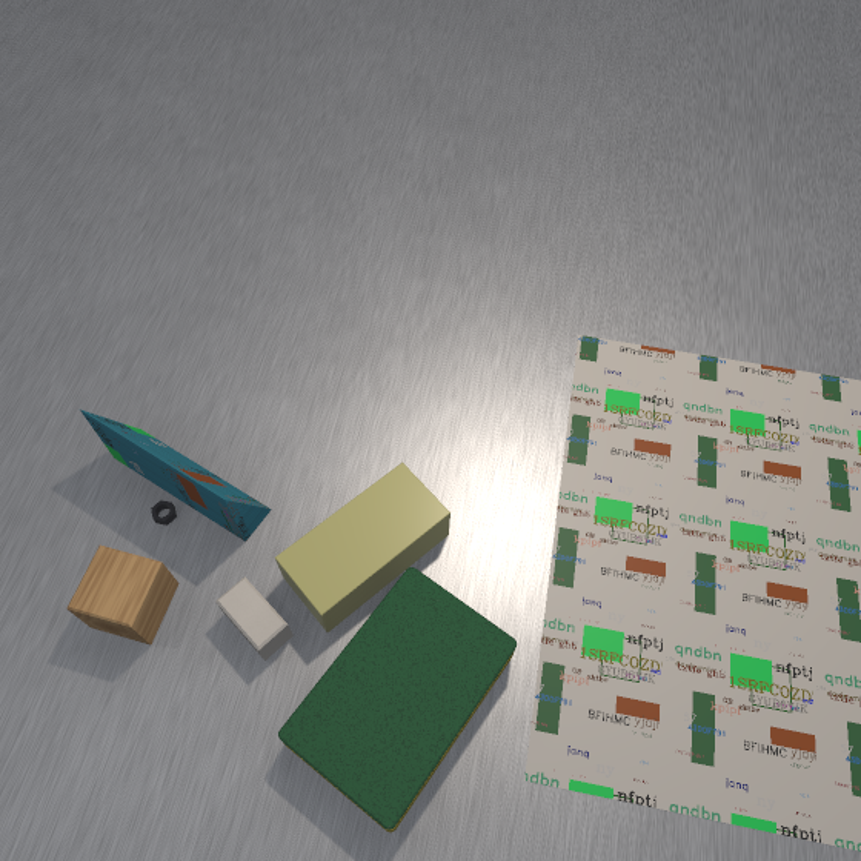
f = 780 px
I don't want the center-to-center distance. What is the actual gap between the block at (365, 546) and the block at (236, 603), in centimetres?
1.6 centimeters

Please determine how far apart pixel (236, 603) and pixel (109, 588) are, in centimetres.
6.7 centimeters

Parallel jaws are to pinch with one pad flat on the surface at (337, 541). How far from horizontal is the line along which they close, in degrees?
90 deg

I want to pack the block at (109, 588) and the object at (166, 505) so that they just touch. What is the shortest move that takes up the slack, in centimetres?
3.2 centimeters

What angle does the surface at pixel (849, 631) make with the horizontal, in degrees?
0 deg

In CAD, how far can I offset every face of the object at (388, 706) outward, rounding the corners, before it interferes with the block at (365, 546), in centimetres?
0.8 centimeters

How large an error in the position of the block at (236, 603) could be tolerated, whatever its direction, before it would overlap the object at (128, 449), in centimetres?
3.1 centimeters

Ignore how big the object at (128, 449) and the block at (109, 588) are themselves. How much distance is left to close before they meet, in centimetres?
4.2 centimeters

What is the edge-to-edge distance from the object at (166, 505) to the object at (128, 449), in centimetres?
0.5 centimeters

